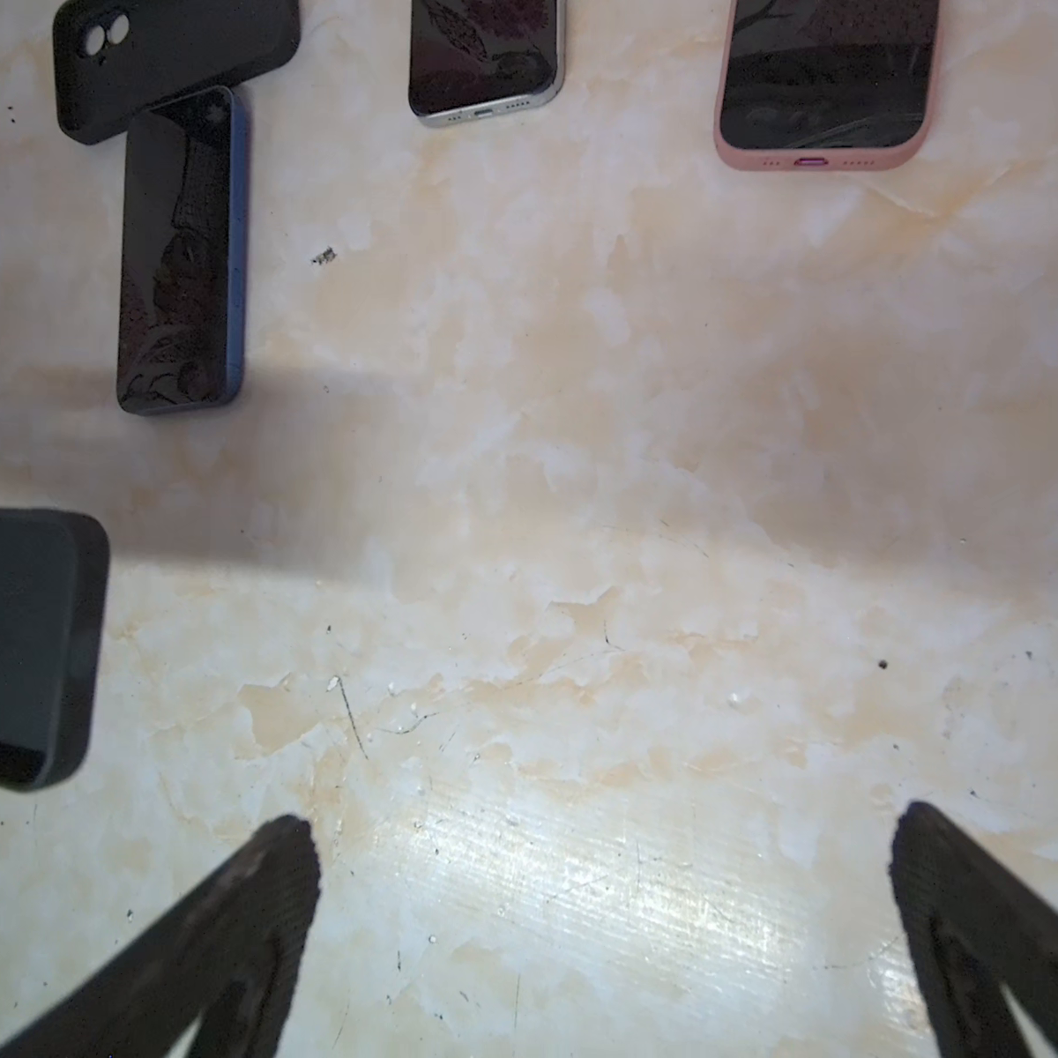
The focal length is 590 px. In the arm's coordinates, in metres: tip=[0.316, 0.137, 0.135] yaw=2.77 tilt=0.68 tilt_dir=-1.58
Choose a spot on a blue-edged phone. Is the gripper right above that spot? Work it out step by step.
Blue-edged phone: at (187, 141)
Going straight down, the gripper lands at: (689, 708)
Offset right in the image ≈ -0.236 m
Offset up in the image ≈ 0.246 m
Image right, in the arm's axes = (cos(yaw), sin(yaw)) = (cos(2.77), sin(2.77)) = (-0.932, 0.363)
Image up, in the arm's axes = (-sin(yaw), cos(yaw)) = (-0.363, -0.932)
Move = offset right × image right + offset up × image up = -0.236 × (-0.932, 0.363) + 0.246 × (-0.363, -0.932) = (0.131, -0.315) m
Target = tip + move = (0.316, 0.137) + (0.131, -0.315) = (0.447, -0.178) m
Length of the move = √(0.131² + (-0.315)²) = 0.341 m
Lined up (within 0.02 m)? 0.341 ≥ 0.02, so no
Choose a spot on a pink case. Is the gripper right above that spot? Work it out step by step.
Pink case: at (828, 160)
Going straight down, the gripper lands at: (689, 708)
Offset right in the image ≈ 0.057 m
Offset up in the image ≈ 0.181 m
Image right, in the arm's axes = (cos(yaw), sin(yaw)) = (cos(2.77), sin(2.77)) = (-0.932, 0.363)
Image up, in the arm's axes = (-sin(yaw), cos(yaw)) = (-0.363, -0.932)
Move = offset right × image right + offset up × image up = 0.057 × (-0.932, 0.363) + 0.181 × (-0.363, -0.932) = (-0.119, -0.148) m
Target = tip + move = (0.316, 0.137) + (-0.119, -0.148) = (0.197, -0.011) m
Length of the move = √((-0.119)² + (-0.148)²) = 0.190 m
Lined up (within 0.02 m)? 0.190 ≥ 0.02, so no
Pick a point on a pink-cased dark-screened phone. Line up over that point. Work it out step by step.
Pink-cased dark-screened phone: at (828, 75)
Going straight down, the gripper lands at: (689, 708)
Offset right in the image ≈ 0.059 m
Offset up in the image ≈ 0.209 m
Image right, in the arm's axes = (cos(yaw), sin(yaw)) = (cos(2.77), sin(2.77)) = (-0.932, 0.363)
Image up, in the arm's axes = (-sin(yaw), cos(yaw)) = (-0.363, -0.932)
Move = offset right × image right + offset up × image up = 0.059 × (-0.932, 0.363) + 0.209 × (-0.363, -0.932) = (-0.131, -0.173) m
Target = tip + move = (0.316, 0.137) + (-0.131, -0.173) = (0.185, -0.036) m
Length of the move = √((-0.131)² + (-0.173)²) = 0.217 m
Lined up before the move (within 0.02 m)? 0.217 ≥ 0.02, so no
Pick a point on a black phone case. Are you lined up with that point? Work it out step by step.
Black phone case: at (193, 46)
Going straight down, the gripper lands at: (689, 708)
Offset right in the image ≈ -0.240 m
Offset up in the image ≈ 0.300 m
Image right, in the arm's axes = (cos(yaw), sin(yaw)) = (cos(2.77), sin(2.77)) = (-0.932, 0.363)
Image up, in the arm's axes = (-sin(yaw), cos(yaw)) = (-0.363, -0.932)
Move = offset right × image right + offset up × image up = -0.240 × (-0.932, 0.363) + 0.300 × (-0.363, -0.932) = (0.115, -0.367) m
Target = tip + move = (0.316, 0.137) + (0.115, -0.367) = (0.431, -0.230) m
Length of the move = √(0.115² + (-0.367)²) = 0.385 m
Lined up (within 0.02 m)? 0.385 ≥ 0.02, so no
